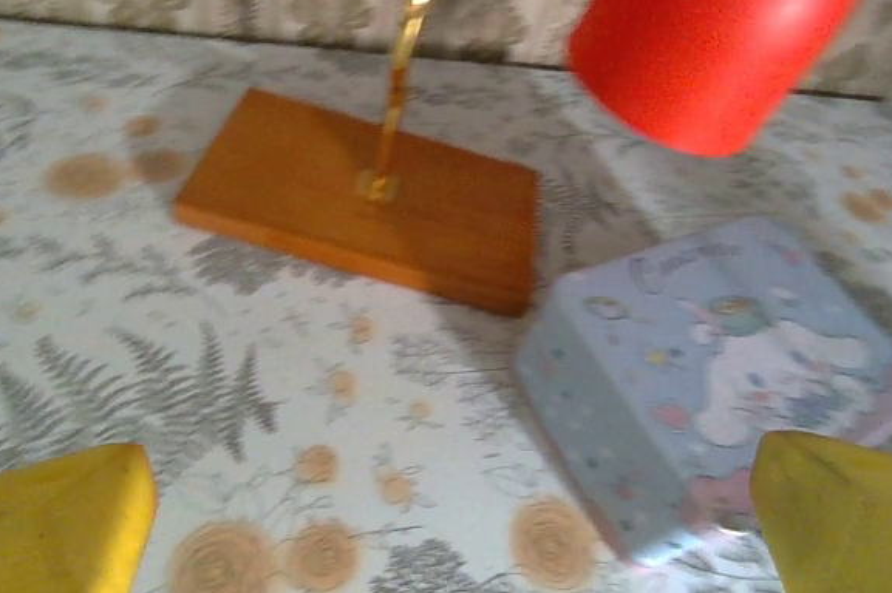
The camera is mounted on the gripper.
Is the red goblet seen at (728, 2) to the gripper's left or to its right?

right

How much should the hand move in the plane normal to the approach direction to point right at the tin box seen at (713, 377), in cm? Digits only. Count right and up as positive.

12.2, -10.0

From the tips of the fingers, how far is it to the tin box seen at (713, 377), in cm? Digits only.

21.8

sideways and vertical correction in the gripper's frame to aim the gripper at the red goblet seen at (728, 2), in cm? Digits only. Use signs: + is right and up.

8.7, 6.0

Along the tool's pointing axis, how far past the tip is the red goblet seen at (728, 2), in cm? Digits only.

12.9

